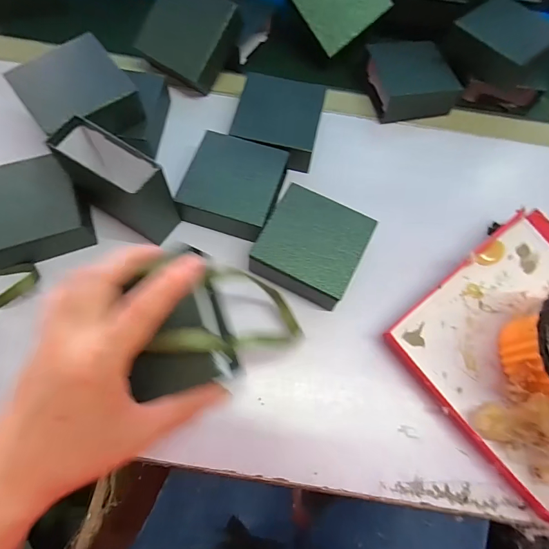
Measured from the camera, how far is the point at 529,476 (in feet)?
0.97

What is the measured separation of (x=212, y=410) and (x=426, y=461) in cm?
18.4

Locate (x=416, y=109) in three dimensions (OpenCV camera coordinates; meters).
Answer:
(0.166, -0.193, 0.424)

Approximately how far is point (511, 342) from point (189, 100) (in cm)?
43.0

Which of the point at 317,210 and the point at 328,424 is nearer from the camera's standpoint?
the point at 328,424

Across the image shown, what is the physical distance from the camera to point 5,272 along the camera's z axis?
33.8 cm

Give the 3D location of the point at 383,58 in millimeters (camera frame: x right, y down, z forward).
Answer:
(129, -256, 428)

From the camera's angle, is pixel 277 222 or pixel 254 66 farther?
pixel 254 66

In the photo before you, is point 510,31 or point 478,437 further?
point 510,31

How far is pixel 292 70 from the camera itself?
0.47m

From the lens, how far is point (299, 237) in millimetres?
333

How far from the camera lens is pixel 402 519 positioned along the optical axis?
0.39 meters

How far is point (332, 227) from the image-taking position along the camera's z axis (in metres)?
0.34

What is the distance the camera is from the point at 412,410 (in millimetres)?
316

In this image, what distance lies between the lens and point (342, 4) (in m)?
0.43

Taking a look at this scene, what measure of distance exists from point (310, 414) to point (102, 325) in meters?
0.20

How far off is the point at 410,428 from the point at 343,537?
18.2 centimetres

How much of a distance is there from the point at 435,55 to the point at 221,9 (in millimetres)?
250

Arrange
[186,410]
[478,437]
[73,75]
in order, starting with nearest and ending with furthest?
[186,410]
[478,437]
[73,75]

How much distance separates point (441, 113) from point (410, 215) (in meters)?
0.14

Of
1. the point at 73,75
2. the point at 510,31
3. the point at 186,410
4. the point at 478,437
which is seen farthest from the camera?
the point at 510,31

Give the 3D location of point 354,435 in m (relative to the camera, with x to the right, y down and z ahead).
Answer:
(0.068, 0.138, 0.310)

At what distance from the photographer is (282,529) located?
40.4 centimetres
